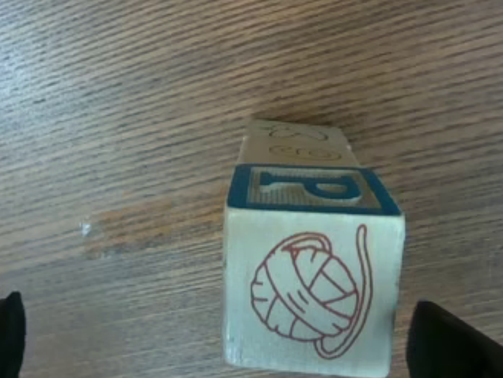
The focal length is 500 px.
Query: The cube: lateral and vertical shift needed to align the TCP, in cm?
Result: 1.7 centimeters right, 2.5 centimeters up
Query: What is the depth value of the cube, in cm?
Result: 8.2 centimeters
